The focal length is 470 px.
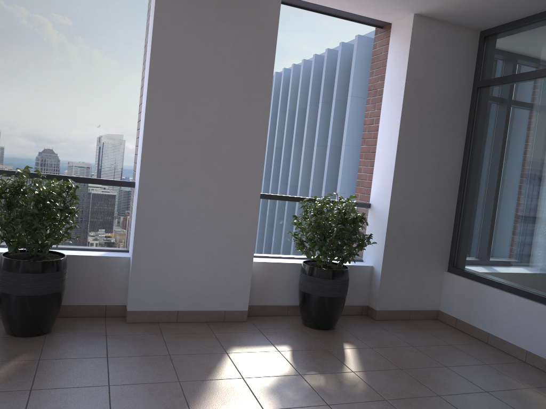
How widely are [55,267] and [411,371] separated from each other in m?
2.61

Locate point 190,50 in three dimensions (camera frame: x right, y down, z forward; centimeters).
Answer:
(-64, -120, 369)

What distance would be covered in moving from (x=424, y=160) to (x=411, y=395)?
2.34 metres

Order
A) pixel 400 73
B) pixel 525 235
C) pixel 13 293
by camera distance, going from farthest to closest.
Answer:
1. pixel 400 73
2. pixel 525 235
3. pixel 13 293

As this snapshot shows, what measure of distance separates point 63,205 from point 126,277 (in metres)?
0.81

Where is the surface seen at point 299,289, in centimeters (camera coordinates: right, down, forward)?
(24, 75, 414)

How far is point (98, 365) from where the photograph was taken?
2.94 metres

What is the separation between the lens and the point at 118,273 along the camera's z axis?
3.82 metres

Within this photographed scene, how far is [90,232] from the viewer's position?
3.90m

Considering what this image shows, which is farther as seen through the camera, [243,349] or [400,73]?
[400,73]

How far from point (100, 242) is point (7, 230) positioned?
0.80m

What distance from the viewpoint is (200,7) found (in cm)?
368

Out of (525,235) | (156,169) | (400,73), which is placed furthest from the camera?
(400,73)

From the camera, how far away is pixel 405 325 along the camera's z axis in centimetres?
451

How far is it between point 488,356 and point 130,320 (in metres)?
2.92

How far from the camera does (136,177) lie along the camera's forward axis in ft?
12.7

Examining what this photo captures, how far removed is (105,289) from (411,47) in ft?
11.3

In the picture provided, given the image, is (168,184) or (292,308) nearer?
(168,184)

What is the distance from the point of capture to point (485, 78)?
4556mm

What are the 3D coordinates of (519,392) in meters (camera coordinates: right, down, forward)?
(1.69, 1.29, 3.23)

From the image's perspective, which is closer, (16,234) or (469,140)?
(16,234)

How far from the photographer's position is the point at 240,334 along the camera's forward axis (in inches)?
148

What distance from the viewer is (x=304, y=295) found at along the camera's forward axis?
4072 mm
